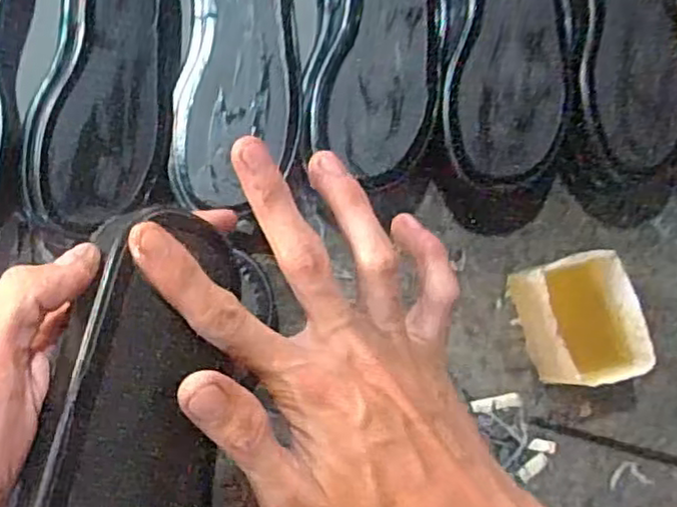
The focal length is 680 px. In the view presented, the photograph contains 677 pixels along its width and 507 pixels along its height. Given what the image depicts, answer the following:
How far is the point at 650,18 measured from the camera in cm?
61.3

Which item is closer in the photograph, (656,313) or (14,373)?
(14,373)

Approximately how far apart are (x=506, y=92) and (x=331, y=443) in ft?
1.279

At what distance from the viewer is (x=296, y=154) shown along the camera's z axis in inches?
22.03

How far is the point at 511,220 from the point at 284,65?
0.230m

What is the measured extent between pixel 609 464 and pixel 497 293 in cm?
16.2

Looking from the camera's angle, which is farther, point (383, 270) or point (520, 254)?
point (520, 254)

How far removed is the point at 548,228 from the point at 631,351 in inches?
4.68

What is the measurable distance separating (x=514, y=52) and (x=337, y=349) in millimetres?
388

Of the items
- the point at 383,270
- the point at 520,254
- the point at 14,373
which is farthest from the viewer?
the point at 520,254

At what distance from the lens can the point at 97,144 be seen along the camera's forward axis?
497mm

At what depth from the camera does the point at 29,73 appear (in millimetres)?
506

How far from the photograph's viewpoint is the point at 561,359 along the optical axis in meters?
0.579

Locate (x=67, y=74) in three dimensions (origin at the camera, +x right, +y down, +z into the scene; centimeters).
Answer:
(-20.6, -13.8, 49.0)

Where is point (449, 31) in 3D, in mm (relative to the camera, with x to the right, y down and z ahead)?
(80, -177, 585)

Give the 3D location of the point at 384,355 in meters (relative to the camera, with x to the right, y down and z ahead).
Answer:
(0.016, 0.043, 0.297)

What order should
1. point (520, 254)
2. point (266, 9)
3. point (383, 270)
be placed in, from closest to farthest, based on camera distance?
point (383, 270) < point (266, 9) < point (520, 254)

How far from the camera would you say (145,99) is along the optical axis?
51.8 centimetres

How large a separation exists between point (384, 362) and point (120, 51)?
35.0 centimetres

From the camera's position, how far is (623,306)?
1.941 ft

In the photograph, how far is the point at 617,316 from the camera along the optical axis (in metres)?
0.598

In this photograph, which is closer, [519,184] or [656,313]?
[519,184]

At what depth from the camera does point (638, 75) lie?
0.615 meters
